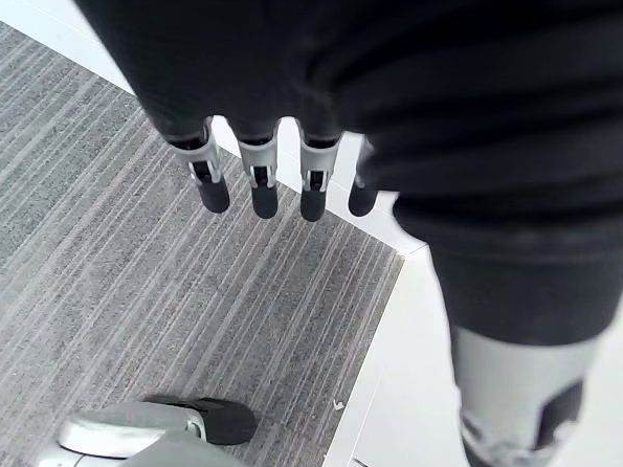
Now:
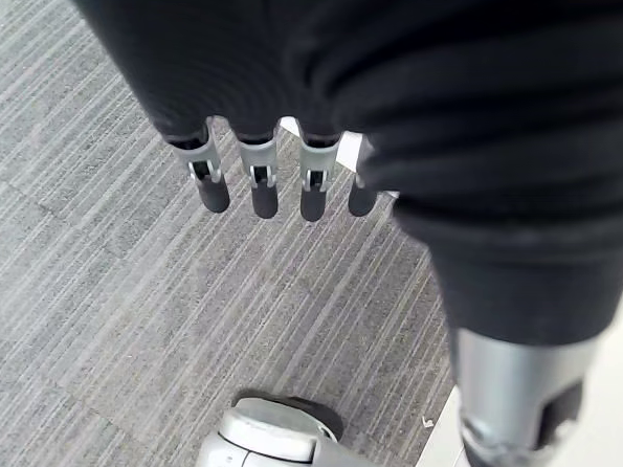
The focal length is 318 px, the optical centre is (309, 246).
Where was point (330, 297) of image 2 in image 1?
[239, 293]
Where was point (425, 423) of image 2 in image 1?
[336, 406]
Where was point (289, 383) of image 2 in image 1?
[199, 384]
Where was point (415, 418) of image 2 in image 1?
[326, 402]
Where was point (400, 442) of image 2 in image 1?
[313, 427]
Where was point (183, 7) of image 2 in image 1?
on the gripper
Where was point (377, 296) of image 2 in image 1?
[286, 289]
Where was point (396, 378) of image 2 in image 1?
[307, 366]
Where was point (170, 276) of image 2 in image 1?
[58, 283]
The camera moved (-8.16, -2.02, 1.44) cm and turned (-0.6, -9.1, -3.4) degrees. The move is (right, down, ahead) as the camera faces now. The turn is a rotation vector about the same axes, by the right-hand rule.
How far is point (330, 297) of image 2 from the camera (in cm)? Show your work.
Same point in image 1: (239, 293)
Lens distortion: small
Corrected for the turn = (239, 293) rotated by (0.6, 9.1, 3.4) degrees = (288, 286)
Disparity in x = 288 - 330 = -42 px
Pixels from centre = 288 - 309 = -21 px
Depth = (focal length * move right - pixels from centre * move ahead) / disparity = (318 * (-8.16) - (-21) * 1.44) / (-42) = (-2594.88 - (-30.24)) / (-42) = -2564.64 / (-42) = 61.1 cm
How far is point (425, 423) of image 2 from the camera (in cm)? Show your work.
Same point in image 1: (336, 406)
Lens distortion: small
Corrected for the turn = (336, 406) rotated by (0.6, 9.1, 3.4) degrees = (378, 409)
Disparity in x = 378 - 425 = -47 px
Pixels from centre = 378 - 309 = 69 px
Depth = (focal length * move right - pixels from centre * move ahead) / disparity = (318 * (-8.16) - 69 * 1.44) / (-47) = (-2594.88 - 99.36) / (-47) = -2694.24 / (-47) = 57.3 cm
